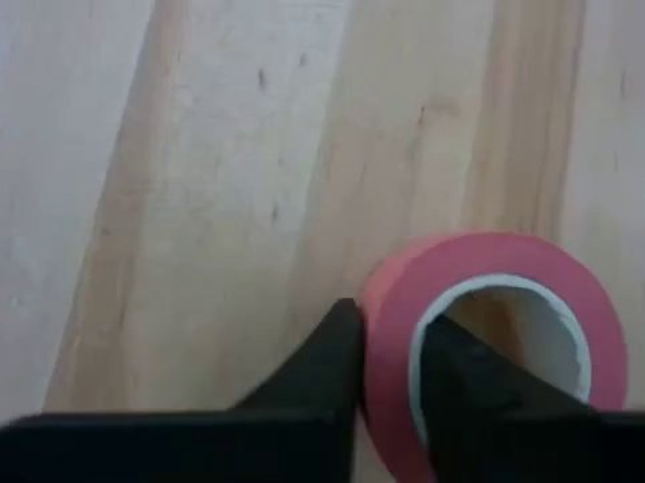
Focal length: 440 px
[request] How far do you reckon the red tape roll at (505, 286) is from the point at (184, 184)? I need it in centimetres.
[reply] They're about 8 cm apart.
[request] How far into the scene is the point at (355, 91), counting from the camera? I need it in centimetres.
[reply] Roughly 12 cm.
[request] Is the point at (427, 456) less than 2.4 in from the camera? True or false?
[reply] false
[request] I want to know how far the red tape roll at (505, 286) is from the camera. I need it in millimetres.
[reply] The depth is 91 mm.
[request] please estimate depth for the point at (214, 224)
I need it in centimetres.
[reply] Maybe 11 cm.
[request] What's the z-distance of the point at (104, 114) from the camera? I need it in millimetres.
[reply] Maybe 105 mm.
